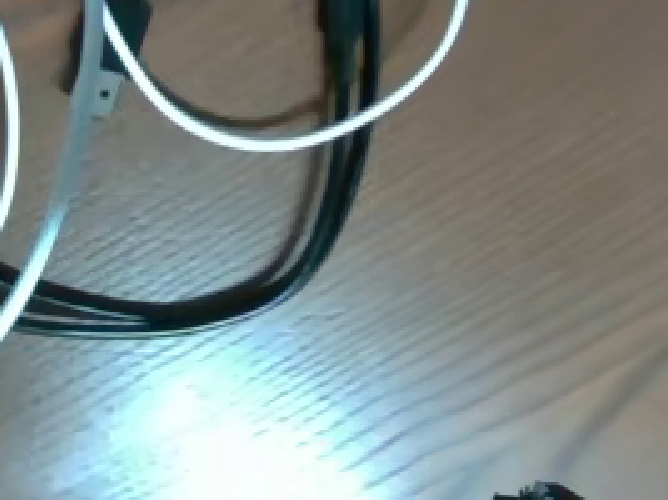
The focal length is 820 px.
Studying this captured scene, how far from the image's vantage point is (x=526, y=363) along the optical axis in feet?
0.939

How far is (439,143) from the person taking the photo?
257 mm

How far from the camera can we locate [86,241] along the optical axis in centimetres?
22.4

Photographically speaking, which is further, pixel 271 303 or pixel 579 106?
pixel 579 106

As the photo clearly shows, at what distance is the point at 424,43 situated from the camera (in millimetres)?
248

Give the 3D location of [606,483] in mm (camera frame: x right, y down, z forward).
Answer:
(95, 84, 310)

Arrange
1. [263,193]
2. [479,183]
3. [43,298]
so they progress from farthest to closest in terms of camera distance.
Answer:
[479,183]
[263,193]
[43,298]

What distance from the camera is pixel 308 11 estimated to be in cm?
23.3

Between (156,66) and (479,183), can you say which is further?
(479,183)

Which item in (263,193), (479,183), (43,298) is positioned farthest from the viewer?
(479,183)

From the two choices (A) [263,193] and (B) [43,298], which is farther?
(A) [263,193]

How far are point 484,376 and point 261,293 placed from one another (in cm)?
8.4

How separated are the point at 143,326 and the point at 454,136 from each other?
0.363ft

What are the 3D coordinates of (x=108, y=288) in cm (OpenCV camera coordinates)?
(-6.5, 1.1, 22.9)

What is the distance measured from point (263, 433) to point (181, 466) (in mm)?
28

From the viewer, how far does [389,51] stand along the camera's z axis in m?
0.245

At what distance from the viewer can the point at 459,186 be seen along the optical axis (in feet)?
0.862

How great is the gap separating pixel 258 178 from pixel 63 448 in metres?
0.099

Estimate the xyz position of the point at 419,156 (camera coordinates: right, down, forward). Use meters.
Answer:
(0.025, -0.029, 0.255)

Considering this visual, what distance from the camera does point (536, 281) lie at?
0.921 ft

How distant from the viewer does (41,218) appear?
21.8 cm

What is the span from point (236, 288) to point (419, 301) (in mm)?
60

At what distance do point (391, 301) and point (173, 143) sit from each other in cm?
8.6
